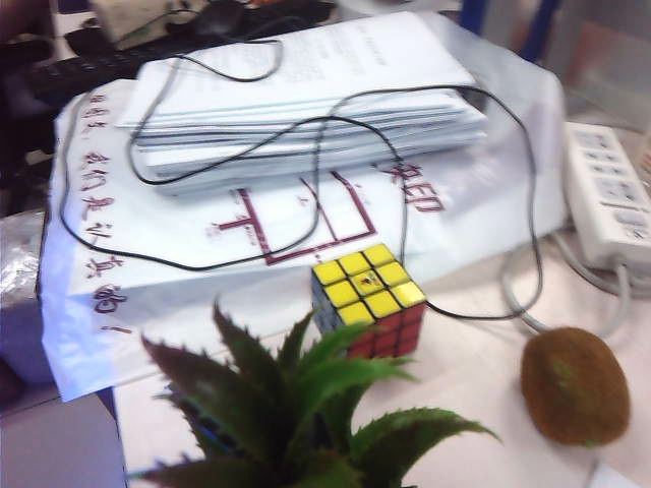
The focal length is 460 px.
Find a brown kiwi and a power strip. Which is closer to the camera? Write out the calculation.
Brown kiwi: pixel (575, 386), depth ≈ 26.2 cm
Power strip: pixel (615, 194), depth ≈ 39.1 cm
Depths: 26.2 < 39.1
Closer to the camera: brown kiwi
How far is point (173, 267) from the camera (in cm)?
35.0
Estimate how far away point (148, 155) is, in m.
0.383
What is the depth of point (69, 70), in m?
0.595
